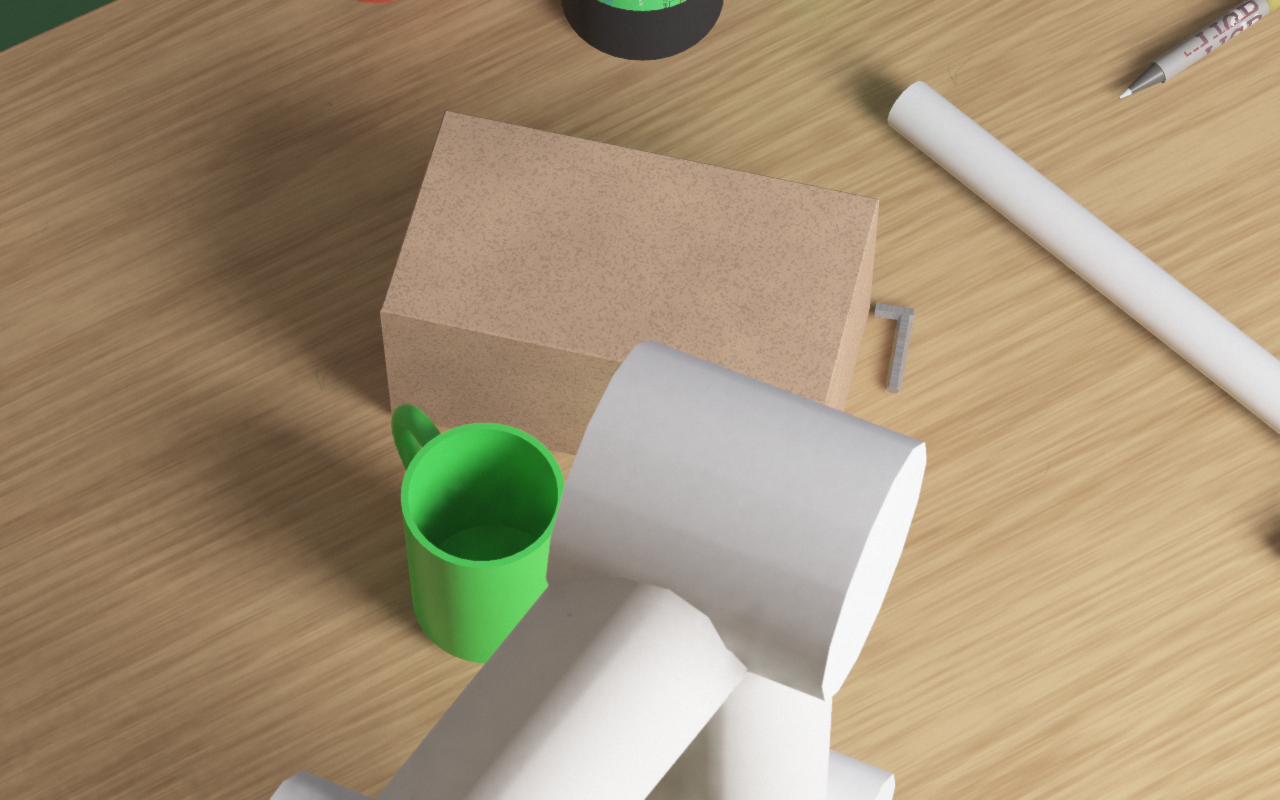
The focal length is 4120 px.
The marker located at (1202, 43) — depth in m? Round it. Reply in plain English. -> About 1.9 metres.
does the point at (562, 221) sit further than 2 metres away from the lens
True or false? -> false
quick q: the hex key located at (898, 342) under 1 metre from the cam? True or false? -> false
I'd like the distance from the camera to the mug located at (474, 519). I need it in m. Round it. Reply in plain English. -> Close to 1.8 metres.
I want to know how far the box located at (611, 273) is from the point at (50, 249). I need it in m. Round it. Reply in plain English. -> The distance is about 0.3 metres.
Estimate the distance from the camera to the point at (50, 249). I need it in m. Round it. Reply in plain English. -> Maybe 1.8 metres.
